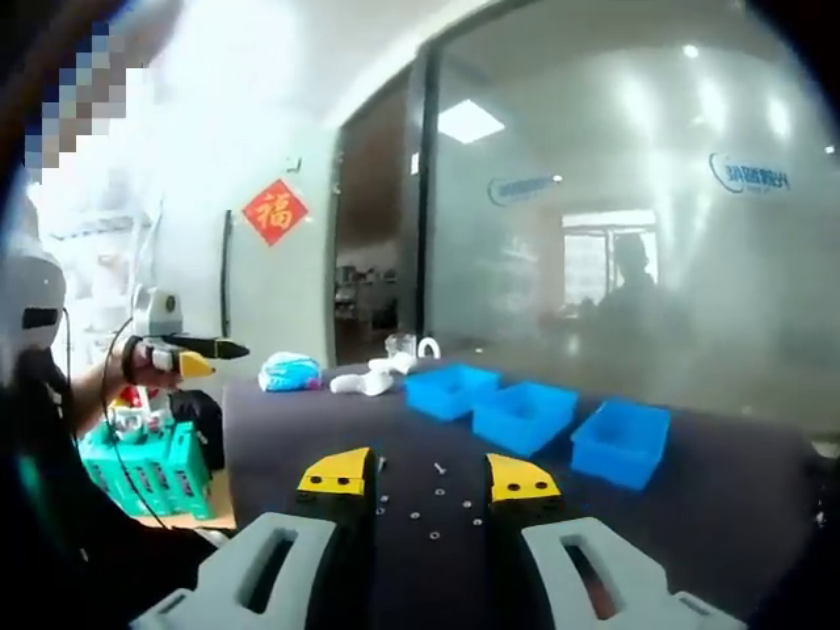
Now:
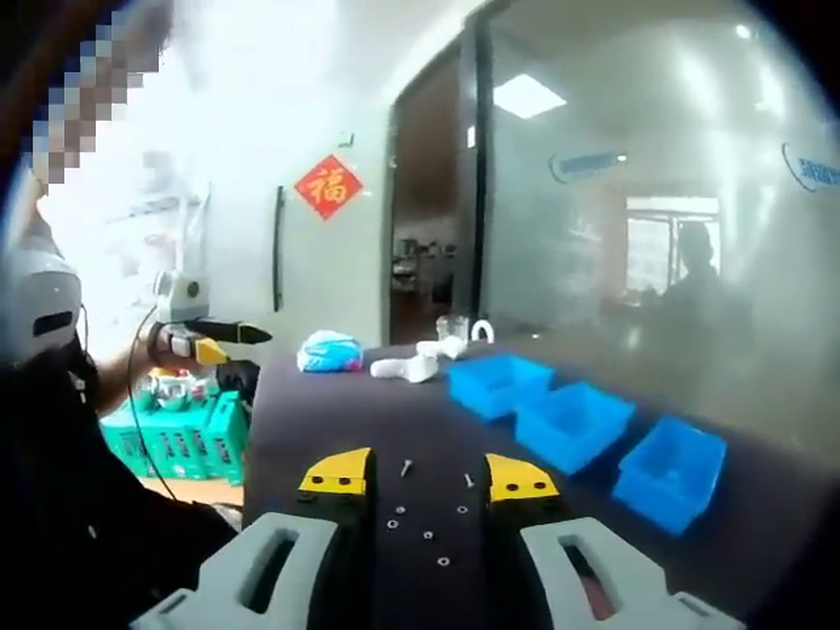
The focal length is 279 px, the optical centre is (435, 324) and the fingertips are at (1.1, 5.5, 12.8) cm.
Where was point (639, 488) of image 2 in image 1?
[593, 456]
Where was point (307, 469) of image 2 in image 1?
[305, 470]
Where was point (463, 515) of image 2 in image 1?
[442, 497]
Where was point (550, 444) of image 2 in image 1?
[508, 433]
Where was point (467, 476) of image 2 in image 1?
[437, 465]
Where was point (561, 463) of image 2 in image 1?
[520, 448]
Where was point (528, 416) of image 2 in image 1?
[484, 412]
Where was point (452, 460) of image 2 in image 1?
[420, 454]
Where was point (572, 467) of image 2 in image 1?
[531, 450]
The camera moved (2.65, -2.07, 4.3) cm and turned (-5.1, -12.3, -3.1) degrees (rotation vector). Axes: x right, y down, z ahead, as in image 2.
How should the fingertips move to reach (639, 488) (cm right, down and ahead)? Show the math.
Match in image 1: (593, 456)
Lens distortion: too large to triangulate
Estimated depth ≈ 19.1 cm
Right of the camera ≈ 21.0 cm
Down from the camera ≈ 17.0 cm
From the fingertips = (right, down, depth) − fingertips = (21.0, 17.0, 19.1) − (1.1, 5.5, 12.8) = (19.9, 11.5, 6.3) cm
Between the fingers? no
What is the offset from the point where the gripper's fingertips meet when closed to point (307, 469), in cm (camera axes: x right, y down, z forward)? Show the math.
Match in image 1: (305, 470)
Lens distortion: too large to triangulate
Estimated depth ≈ 27.0 cm
Right of the camera ≈ -15.0 cm
Down from the camera ≈ 17.0 cm
From the fingertips = (right, down, depth) − fingertips = (-15.0, 17.0, 27.0) − (1.1, 5.5, 12.8) = (-16.1, 11.5, 14.2) cm
Between the fingers? no
